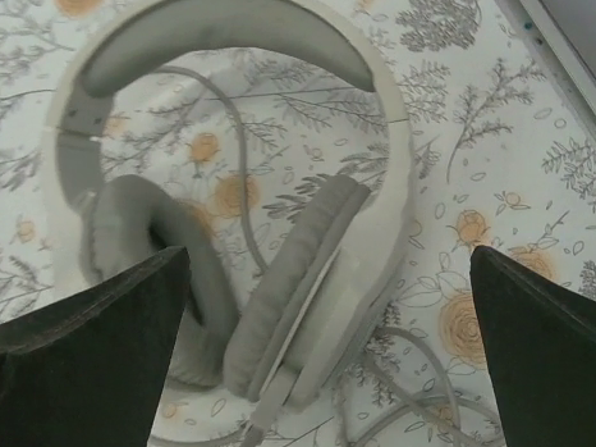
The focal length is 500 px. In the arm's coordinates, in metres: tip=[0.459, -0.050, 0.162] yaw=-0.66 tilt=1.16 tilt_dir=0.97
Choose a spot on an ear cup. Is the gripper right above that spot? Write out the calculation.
Ear cup: pixel (274, 305)
Going straight down, the gripper lands at: (349, 283)
Offset right in the image ≈ -0.030 m
Offset up in the image ≈ -0.010 m
Image right, in the arm's axes = (cos(yaw), sin(yaw)) = (cos(-0.66), sin(-0.66)) = (0.790, -0.613)
Image up, in the arm's axes = (-sin(yaw), cos(yaw)) = (0.613, 0.790)
Move = offset right * image right + offset up * image up = -0.030 * (0.790, -0.613) + (-0.010) * (0.613, 0.790) = (-0.030, 0.010) m
Goal = tip + move = (0.459, -0.050) + (-0.030, 0.010) = (0.429, -0.040) m
Length of the move = sqrt((-0.030)^2 + 0.010^2) = 0.032 m
Lined up (within 0.02 m)? 0.032 >= 0.02, so no
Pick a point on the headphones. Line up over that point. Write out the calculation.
Headphones: pixel (311, 316)
Going straight down, the gripper lands at: (349, 283)
Offset right in the image ≈ -0.016 m
Offset up in the image ≈ -0.014 m
Image right, in the arm's axes = (cos(yaw), sin(yaw)) = (cos(-0.66), sin(-0.66)) = (0.790, -0.613)
Image up, in the arm's axes = (-sin(yaw), cos(yaw)) = (0.613, 0.790)
Move = offset right * image right + offset up * image up = -0.016 * (0.790, -0.613) + (-0.014) * (0.613, 0.790) = (-0.021, -0.001) m
Goal = tip + move = (0.459, -0.050) + (-0.021, -0.001) = (0.438, -0.051) m
Length of the move = sqrt((-0.021)^2 + (-0.001)^2) = 0.021 m
Lined up before moving (within 0.02 m)? 0.021 >= 0.02, so no
